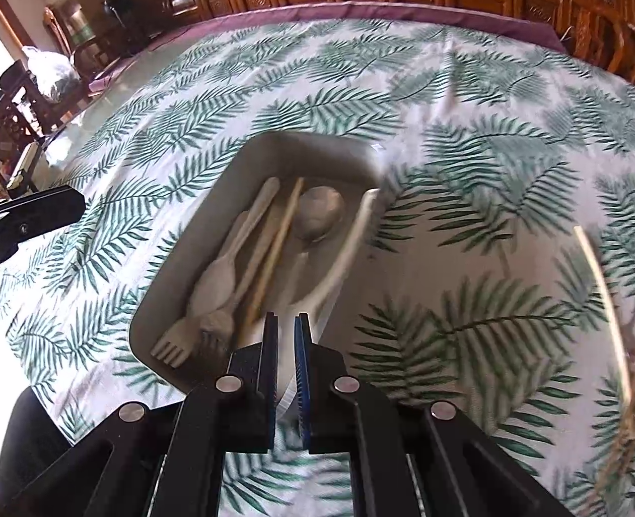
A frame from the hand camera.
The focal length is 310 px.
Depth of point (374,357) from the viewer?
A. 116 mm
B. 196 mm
B

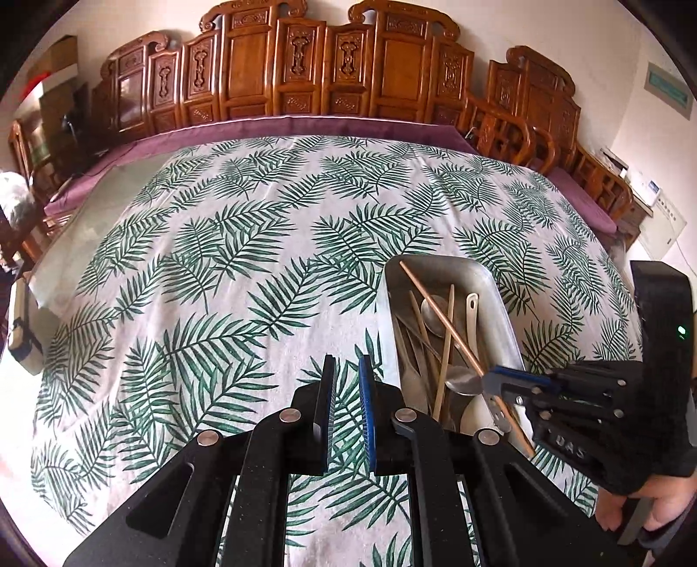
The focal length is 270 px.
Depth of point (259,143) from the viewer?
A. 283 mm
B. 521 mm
B

